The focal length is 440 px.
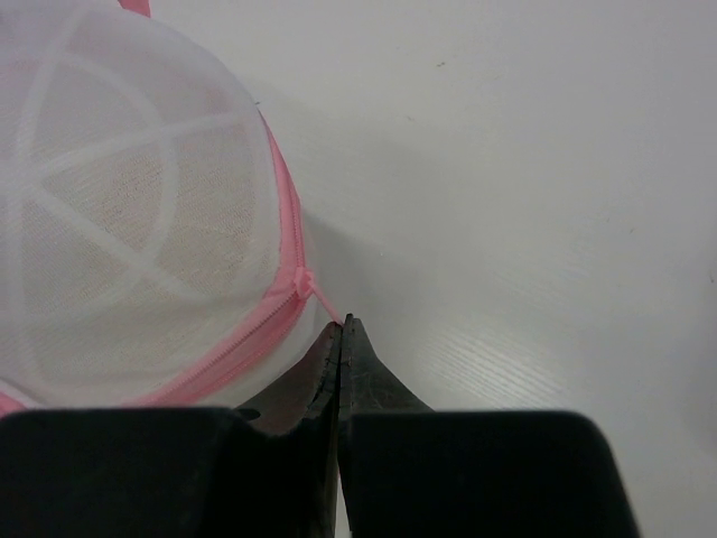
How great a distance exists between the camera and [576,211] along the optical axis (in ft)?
0.990

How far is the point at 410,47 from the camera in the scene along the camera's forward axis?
336mm

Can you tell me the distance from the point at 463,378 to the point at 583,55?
0.253 metres

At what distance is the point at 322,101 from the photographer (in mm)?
332

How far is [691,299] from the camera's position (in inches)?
11.19

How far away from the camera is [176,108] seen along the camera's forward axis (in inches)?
5.89

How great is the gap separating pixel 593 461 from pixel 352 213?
0.942 feet

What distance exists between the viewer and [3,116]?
0.477ft

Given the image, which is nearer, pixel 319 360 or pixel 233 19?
pixel 319 360

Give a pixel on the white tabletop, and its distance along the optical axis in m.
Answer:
(527, 202), 0.305 m

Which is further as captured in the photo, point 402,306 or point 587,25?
point 587,25

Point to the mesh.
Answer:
(136, 202)

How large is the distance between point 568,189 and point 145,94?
0.267 m

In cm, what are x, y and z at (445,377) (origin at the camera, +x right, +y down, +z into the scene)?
(5.5, 6.8, 28.6)

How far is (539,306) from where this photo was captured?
0.953ft

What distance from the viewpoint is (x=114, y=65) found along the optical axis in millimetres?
150

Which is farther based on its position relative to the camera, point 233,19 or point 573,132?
point 233,19

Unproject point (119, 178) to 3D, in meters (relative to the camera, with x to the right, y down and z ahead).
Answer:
(-0.080, -0.031, 0.146)

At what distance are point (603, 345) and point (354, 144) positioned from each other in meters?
0.217
